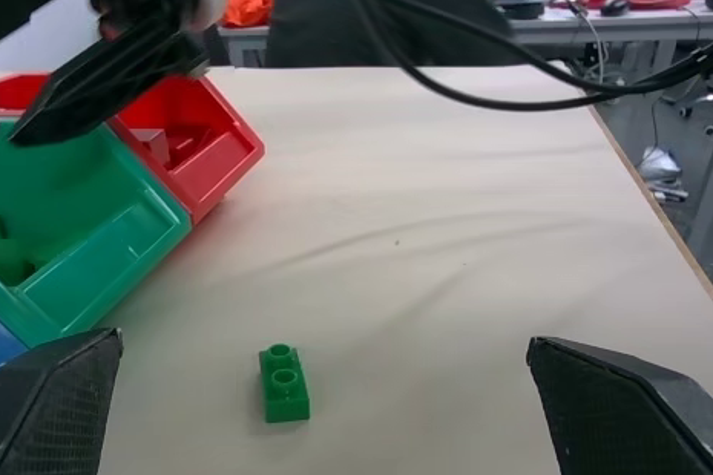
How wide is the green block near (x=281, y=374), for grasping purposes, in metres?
0.015 m

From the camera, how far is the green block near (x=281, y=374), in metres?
0.211 m

